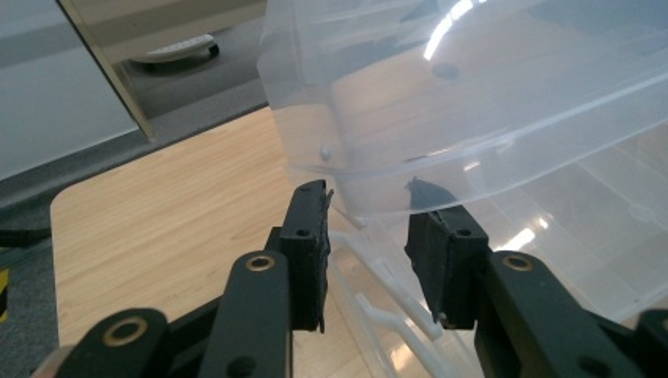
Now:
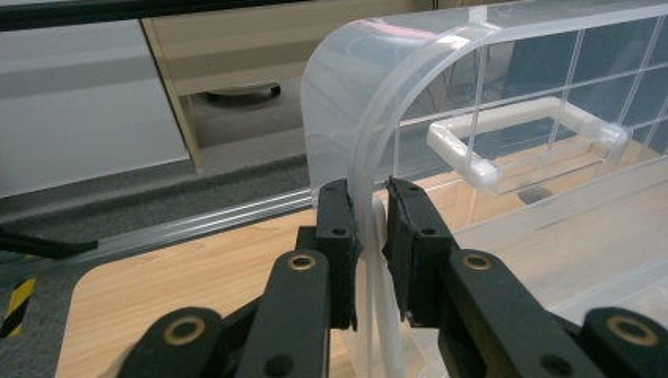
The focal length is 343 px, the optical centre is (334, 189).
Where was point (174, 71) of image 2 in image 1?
[99, 37]
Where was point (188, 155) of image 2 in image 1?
[136, 126]
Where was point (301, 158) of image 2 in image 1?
[252, 110]
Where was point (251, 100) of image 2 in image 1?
[190, 63]
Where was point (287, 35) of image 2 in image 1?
out of view
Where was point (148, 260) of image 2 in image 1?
[114, 175]
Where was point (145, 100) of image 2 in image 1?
[76, 72]
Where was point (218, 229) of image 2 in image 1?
hidden
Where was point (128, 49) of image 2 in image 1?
[41, 17]
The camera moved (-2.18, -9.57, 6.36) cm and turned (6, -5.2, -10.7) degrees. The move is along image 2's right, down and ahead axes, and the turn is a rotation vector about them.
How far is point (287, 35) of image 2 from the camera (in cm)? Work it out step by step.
In image 1: out of view, so can't triangulate
Estimated depth ≈ 122.2 cm
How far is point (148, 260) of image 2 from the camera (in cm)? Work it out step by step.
In image 1: (114, 175)
Lens distortion: small
Without the rotation = (114, 175) rotated by (-6, 5.2, 10.7) degrees = (159, 175)
Shift in y = 175 − 260 = -85 px
Pixels from centre = 175 − 189 = -14 px
Depth = (focal length × move down − pixels from centre × move ahead) / shift = (343 × (-9.57) − (-14) × 6.36) / (-85) = (-3282.51 − (-89.04)) / (-85) = -3193.47 / (-85) = 37.6 cm
